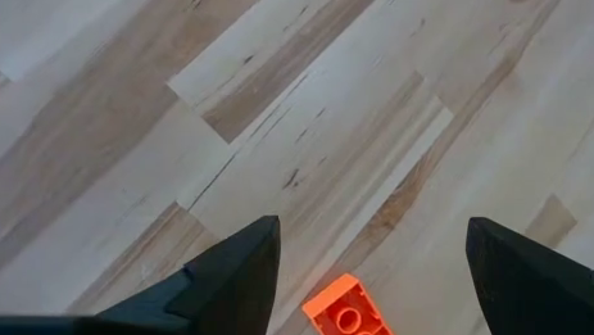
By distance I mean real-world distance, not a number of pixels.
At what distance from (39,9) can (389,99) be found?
18.6 centimetres

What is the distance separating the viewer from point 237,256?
8.2cm

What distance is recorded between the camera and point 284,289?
23.1 cm

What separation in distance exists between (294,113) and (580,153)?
216 mm

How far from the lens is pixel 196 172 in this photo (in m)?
0.223

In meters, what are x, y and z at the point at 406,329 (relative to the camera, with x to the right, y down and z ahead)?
(0.067, 0.098, 0.247)

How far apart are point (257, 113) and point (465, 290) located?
17.1cm

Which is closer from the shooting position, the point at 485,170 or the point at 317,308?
the point at 317,308

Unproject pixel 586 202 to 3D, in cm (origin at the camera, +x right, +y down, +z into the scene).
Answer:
(21.4, 2.6, 28.3)

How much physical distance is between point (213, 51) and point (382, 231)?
14.0 centimetres

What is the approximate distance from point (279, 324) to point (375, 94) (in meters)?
0.143

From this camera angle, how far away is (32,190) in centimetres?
20.6

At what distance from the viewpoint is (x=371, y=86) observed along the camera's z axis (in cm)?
24.7

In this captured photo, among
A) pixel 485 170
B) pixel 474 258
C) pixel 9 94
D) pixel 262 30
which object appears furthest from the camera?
pixel 485 170

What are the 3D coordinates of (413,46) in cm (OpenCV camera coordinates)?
(7.4, -7.6, 25.5)

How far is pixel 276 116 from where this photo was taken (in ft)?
0.766

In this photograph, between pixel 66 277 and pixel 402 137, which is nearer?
pixel 66 277

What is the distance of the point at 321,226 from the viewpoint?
237 mm

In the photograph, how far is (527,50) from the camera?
0.276 metres

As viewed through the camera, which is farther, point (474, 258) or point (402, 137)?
point (402, 137)

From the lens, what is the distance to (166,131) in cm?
22.0

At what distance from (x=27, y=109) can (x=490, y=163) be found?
26.2 centimetres

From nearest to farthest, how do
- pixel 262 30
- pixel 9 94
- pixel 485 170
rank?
pixel 9 94, pixel 262 30, pixel 485 170
